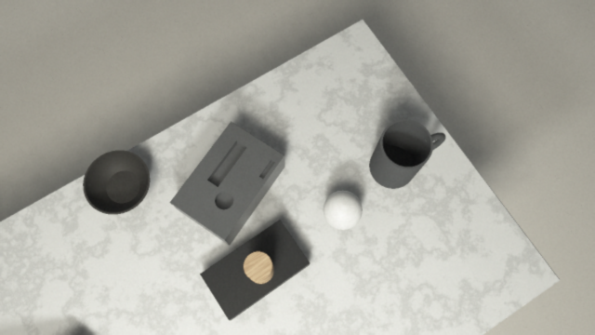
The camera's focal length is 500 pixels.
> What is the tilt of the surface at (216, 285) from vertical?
90°.
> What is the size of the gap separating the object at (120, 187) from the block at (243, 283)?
141 millimeters.
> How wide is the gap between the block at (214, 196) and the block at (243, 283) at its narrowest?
15 millimeters.
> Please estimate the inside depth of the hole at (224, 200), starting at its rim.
12 millimeters.
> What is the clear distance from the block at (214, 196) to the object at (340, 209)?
87 millimeters.
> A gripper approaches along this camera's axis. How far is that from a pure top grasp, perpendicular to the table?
17°.
